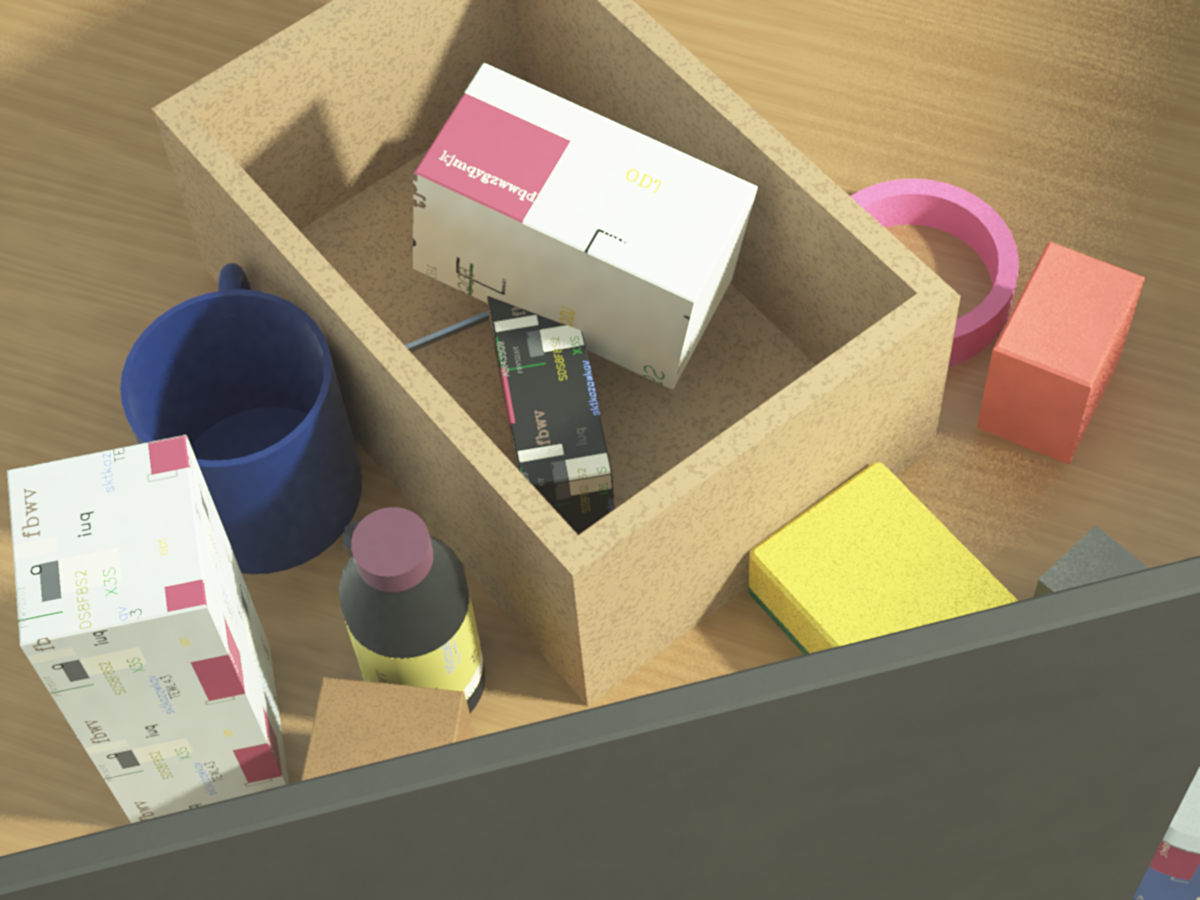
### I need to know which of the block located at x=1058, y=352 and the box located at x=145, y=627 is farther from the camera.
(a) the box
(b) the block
b

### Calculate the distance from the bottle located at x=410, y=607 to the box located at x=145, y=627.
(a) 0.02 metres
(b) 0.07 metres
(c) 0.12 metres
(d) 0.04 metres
c

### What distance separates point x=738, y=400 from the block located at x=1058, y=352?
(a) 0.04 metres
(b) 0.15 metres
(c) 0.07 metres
b

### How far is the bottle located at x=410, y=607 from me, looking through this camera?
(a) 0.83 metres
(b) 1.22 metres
a

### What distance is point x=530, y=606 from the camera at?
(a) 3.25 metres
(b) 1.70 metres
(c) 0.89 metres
c

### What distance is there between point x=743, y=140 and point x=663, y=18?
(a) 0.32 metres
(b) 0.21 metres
b

